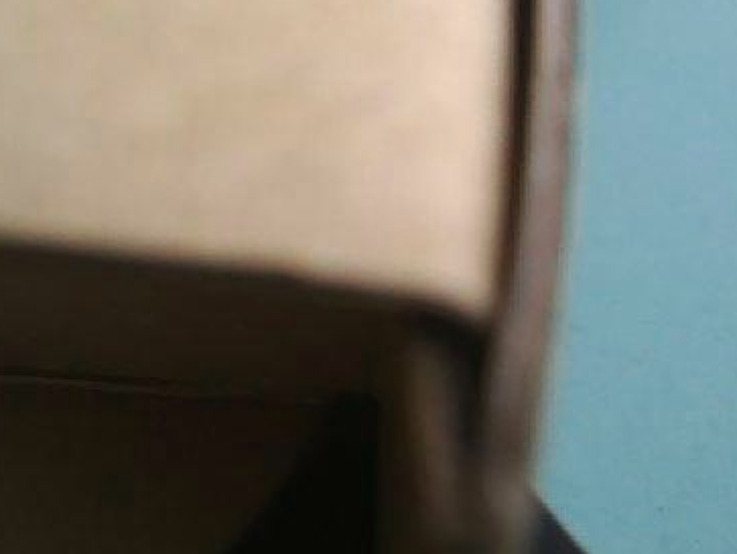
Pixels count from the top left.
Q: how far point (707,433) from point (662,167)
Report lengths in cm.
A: About 7.9 centimeters
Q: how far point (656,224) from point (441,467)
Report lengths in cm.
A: About 18.4 centimeters
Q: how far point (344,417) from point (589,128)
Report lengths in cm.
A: About 19.5 centimeters
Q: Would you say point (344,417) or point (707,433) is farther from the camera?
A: Point (707,433)
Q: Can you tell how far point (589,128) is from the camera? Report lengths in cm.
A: About 28.5 centimeters
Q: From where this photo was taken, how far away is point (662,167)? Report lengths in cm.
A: About 27.8 centimeters
